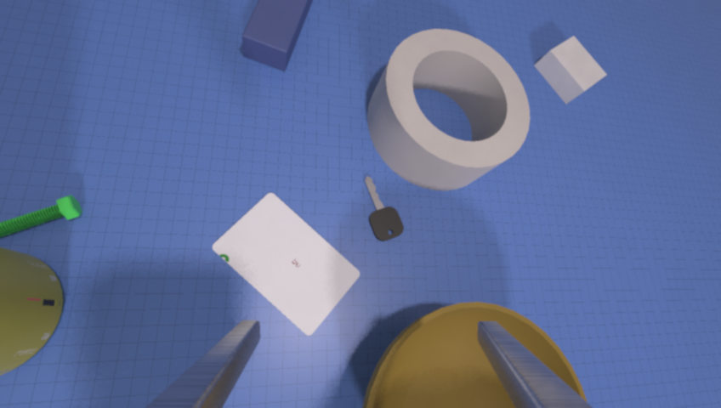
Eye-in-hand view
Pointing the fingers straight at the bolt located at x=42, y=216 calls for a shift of 7.3 inches to the left and 1.2 inches up.
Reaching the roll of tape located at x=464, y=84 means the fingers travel 3.2 inches to the right, 4.9 inches up and 7.1 inches forward.
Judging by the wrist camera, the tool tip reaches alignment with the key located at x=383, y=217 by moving up.
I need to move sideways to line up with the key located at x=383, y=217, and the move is 0.4 inches to the right.
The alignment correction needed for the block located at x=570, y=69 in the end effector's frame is 7.5 inches to the right and 5.7 inches up.
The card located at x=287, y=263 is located 4.5 inches from the end effector's fingertips.
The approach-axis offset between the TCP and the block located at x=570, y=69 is 8.9 inches.
